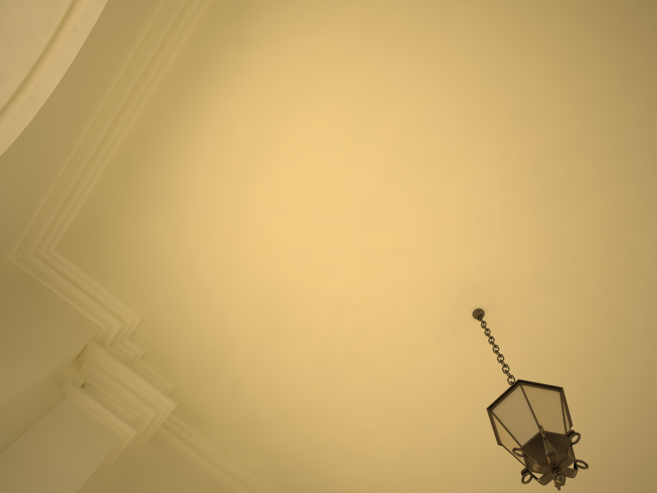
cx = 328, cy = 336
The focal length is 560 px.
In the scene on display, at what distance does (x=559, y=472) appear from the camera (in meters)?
2.75

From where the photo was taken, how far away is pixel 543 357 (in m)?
5.15

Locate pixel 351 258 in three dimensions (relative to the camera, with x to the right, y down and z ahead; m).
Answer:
(0.21, -0.69, 4.99)

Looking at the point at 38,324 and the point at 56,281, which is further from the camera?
the point at 56,281

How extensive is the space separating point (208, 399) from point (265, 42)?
10.7ft

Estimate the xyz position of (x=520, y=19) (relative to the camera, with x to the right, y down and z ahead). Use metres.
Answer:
(1.44, -2.38, 4.23)

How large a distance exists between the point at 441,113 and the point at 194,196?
86.6 inches

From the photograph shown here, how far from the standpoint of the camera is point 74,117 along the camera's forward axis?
4241 millimetres

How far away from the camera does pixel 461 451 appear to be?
5576 mm

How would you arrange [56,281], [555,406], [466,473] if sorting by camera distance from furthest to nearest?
[466,473] > [56,281] > [555,406]

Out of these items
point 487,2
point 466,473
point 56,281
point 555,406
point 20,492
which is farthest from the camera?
point 466,473

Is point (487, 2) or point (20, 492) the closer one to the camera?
point (20, 492)

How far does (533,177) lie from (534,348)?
1.52 meters

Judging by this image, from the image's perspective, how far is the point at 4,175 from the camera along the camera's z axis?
3949mm

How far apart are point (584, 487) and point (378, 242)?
3.22m

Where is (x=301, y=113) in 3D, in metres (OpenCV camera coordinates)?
(-0.22, -1.82, 4.60)

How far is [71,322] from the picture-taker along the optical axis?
4926 millimetres

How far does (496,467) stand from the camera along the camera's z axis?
221 inches

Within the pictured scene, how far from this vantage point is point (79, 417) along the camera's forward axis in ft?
14.9

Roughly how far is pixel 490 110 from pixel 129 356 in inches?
153

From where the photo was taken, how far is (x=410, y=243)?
16.1 ft

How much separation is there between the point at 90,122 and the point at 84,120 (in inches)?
4.3

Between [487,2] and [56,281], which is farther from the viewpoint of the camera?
[56,281]
